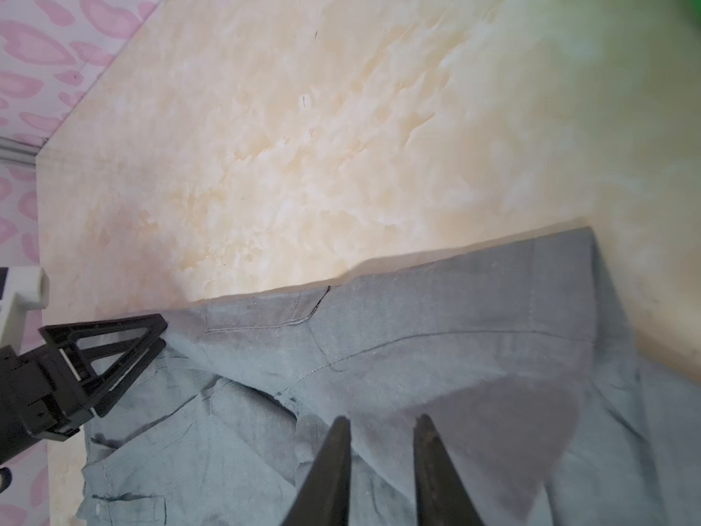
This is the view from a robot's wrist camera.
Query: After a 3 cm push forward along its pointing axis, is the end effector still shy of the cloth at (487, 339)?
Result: yes
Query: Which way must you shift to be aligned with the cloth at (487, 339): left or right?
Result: right
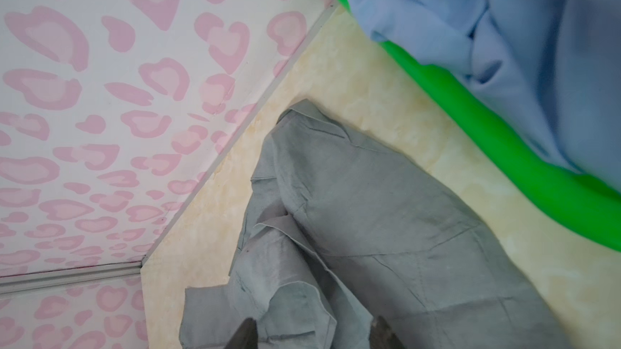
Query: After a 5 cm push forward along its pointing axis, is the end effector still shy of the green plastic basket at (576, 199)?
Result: no
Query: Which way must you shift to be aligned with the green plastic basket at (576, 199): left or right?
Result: right
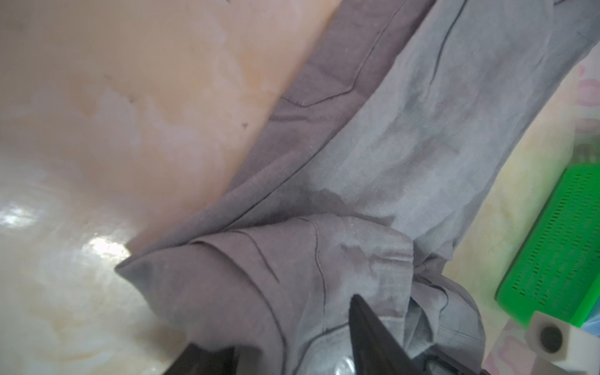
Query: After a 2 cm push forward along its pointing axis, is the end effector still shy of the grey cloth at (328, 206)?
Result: yes
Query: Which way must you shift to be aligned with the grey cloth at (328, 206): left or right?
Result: right
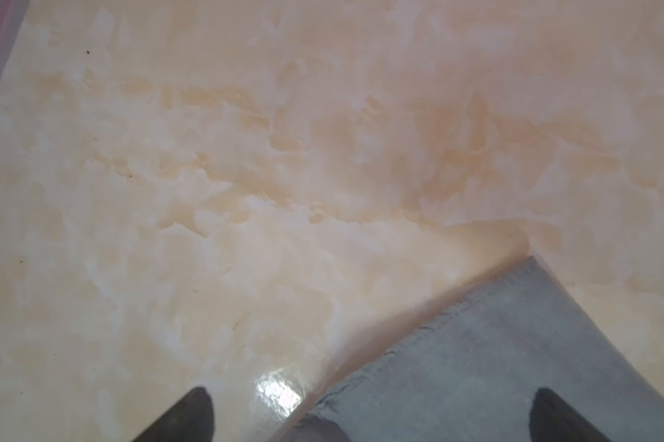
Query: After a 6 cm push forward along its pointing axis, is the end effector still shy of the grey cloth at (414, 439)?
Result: no
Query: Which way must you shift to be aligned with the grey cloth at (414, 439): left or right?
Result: right
